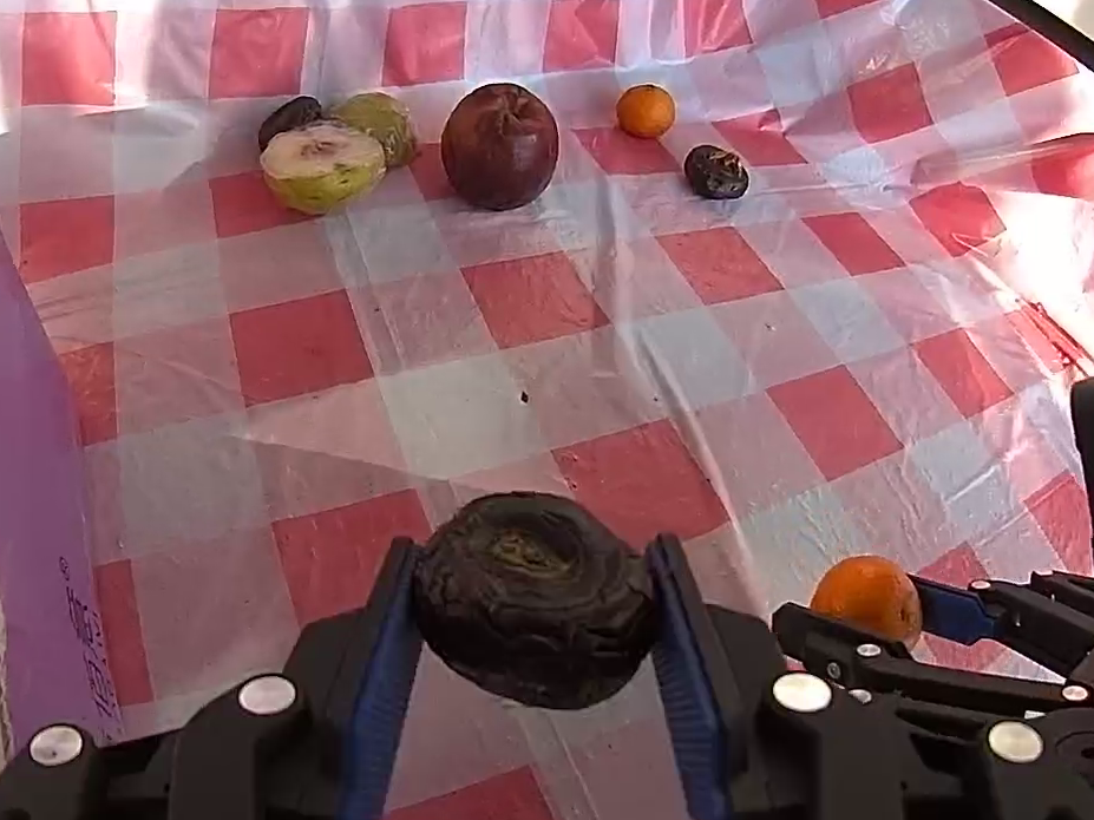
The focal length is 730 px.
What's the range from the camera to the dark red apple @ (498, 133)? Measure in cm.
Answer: ~34.9 cm
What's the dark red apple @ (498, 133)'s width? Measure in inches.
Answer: ~2.4 in
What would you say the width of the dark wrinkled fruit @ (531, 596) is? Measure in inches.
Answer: ~1.4 in
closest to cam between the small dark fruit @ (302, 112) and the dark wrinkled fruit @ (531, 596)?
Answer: the dark wrinkled fruit
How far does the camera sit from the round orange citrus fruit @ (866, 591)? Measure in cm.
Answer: ~21.2 cm
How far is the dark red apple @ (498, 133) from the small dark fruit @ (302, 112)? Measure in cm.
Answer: ~11.8 cm
